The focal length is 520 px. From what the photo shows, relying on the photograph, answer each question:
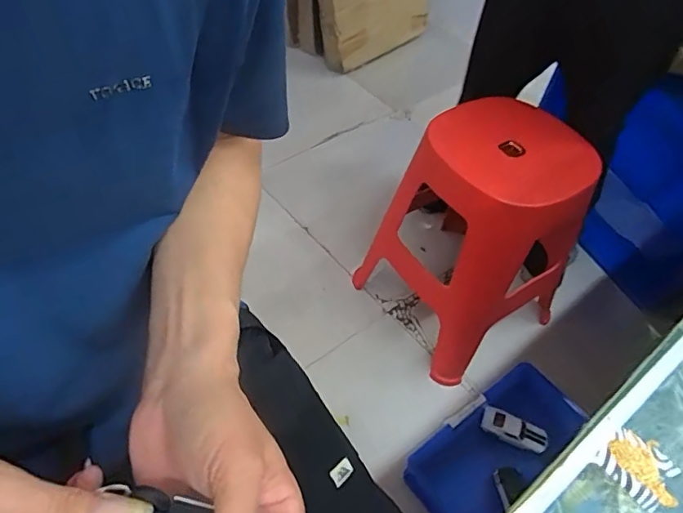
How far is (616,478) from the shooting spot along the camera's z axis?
30.2cm

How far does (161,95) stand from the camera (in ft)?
0.923

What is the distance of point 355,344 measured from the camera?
124.4cm

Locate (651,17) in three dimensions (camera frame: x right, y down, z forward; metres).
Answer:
(0.561, -0.432, 0.933)

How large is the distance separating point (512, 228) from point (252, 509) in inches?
32.57

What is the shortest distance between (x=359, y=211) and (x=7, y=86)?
5.149 feet

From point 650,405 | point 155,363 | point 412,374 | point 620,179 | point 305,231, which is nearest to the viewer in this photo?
point 155,363

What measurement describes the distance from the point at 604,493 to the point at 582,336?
1014 mm

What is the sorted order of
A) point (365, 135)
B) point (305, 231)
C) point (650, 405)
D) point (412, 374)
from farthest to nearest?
point (365, 135)
point (305, 231)
point (412, 374)
point (650, 405)

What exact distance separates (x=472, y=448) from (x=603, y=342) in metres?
0.402

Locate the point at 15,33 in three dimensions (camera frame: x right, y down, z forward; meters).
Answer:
(-0.129, -0.088, 0.205)

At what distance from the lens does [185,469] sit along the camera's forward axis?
0.257 m

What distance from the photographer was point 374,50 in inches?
80.63

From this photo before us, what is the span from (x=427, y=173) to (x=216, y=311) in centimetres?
70.9

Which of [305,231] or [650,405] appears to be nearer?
[650,405]

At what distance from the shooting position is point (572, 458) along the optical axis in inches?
12.19

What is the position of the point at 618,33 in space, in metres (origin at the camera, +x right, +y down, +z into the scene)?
(0.538, -0.435, 1.004)

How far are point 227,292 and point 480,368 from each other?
1090 mm

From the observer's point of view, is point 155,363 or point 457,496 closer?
point 155,363

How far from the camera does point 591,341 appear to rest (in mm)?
1187

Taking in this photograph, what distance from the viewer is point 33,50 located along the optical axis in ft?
0.701

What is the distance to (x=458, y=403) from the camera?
114.2 centimetres

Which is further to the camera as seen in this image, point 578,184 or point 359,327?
point 359,327
